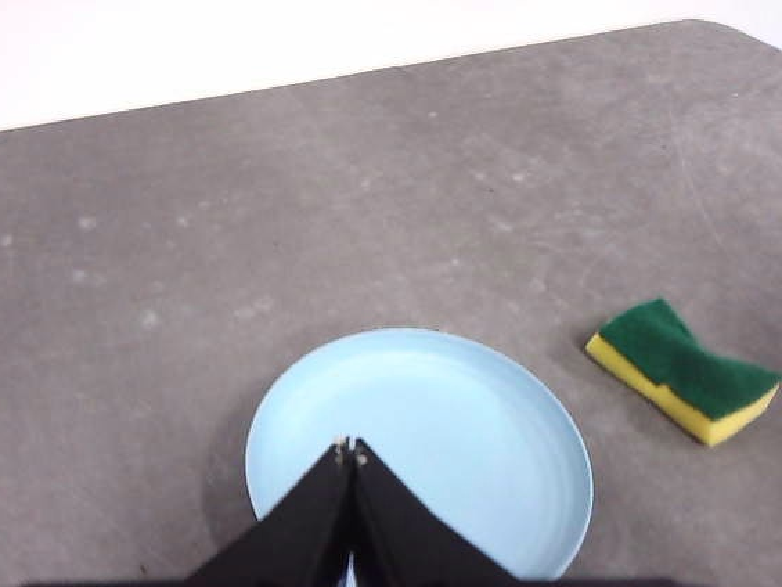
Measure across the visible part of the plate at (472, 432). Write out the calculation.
True size ≈ 20.0 cm
Edges: (261, 404), (591, 481)
Apparent size = √((591 − 261)² + (481 − 404)²) = 339 px
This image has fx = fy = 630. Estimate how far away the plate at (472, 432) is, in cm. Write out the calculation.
Distance from the camera = focal length × true size / apparent size = 630 × 20.0 / 339 = 37.2 cm
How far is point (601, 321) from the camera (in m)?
0.497
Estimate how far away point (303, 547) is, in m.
0.087
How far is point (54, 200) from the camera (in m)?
0.584
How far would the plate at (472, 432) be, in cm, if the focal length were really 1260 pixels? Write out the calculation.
Distance from the camera = focal length × true size / apparent size = 1260 × 20.0 / 339 = 74.3 cm
